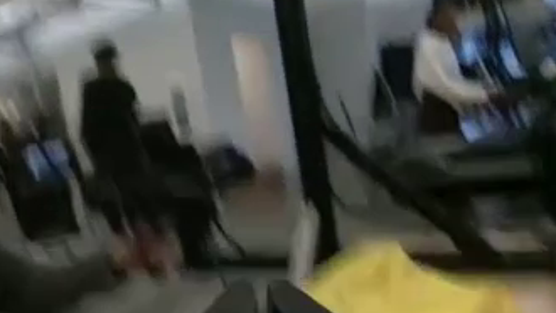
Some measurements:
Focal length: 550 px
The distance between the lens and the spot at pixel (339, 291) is 67cm.
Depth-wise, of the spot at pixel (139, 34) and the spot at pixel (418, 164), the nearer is the spot at pixel (418, 164).
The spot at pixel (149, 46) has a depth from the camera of 489cm.
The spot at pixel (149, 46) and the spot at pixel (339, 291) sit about 454cm from each other.
